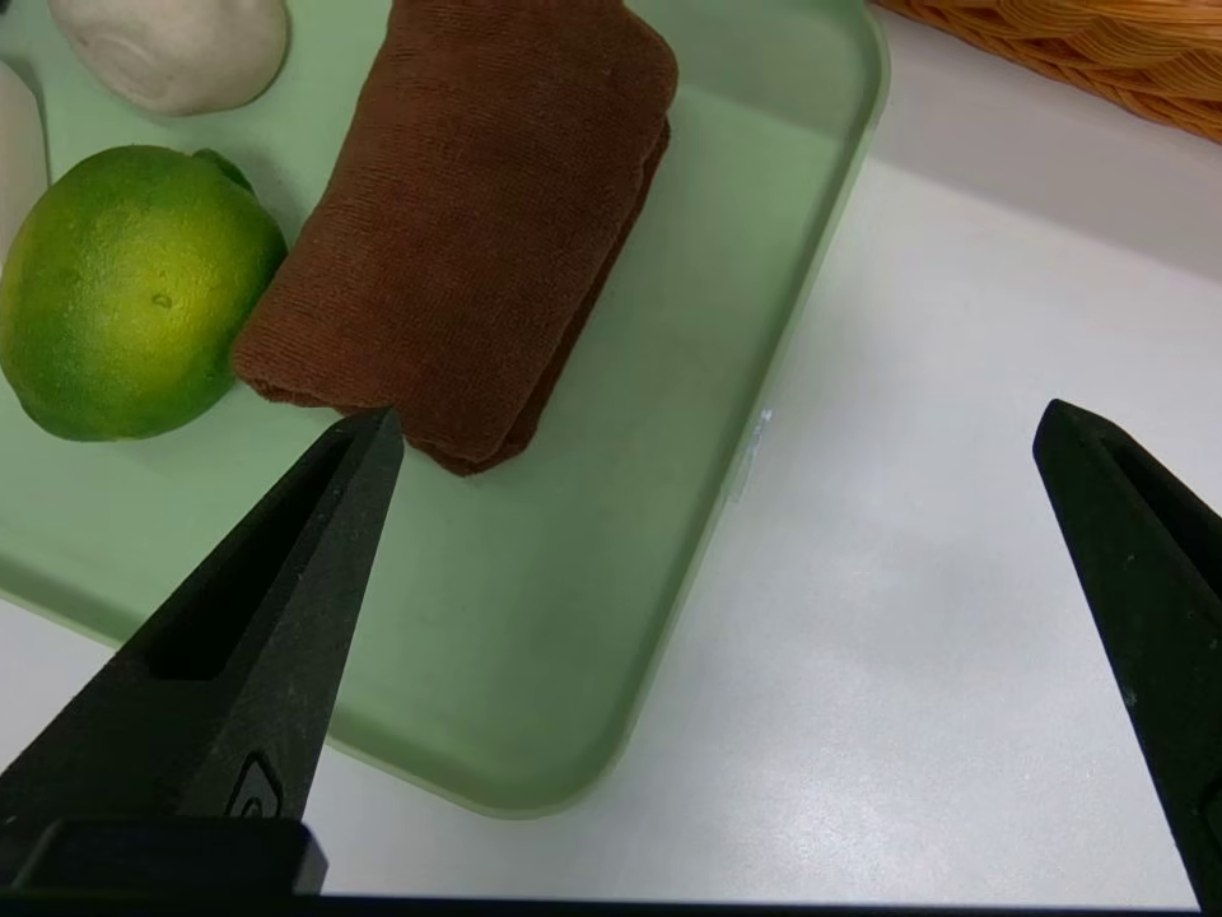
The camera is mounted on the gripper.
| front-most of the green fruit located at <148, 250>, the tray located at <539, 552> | the green fruit |
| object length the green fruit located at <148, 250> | 0.081 m |
